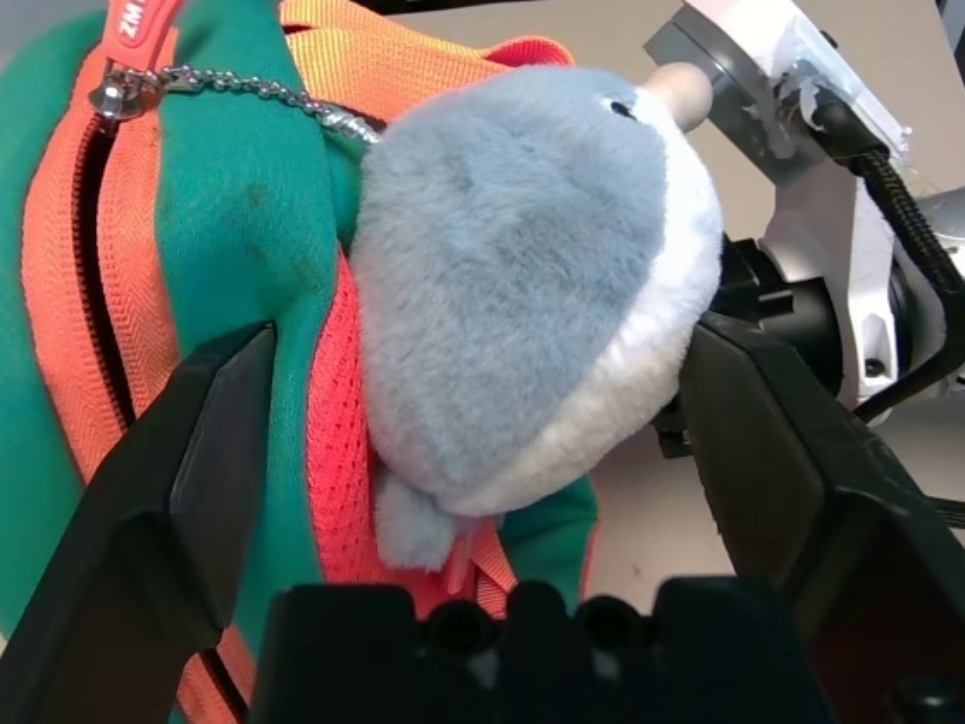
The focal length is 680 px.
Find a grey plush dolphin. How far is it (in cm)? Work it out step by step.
Pixel: (536, 283)
Edges: (361, 327), (712, 297)
Size in pixels = √((712 − 361)² + (327 − 297)²) = 352 px
Real size ≈ 6.0 cm
Depth = focal length × real size / size in pixels = 680 × 6.0 / 352 = 11.6 cm
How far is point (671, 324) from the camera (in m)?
0.114
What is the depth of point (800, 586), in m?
0.079
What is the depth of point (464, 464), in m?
0.119
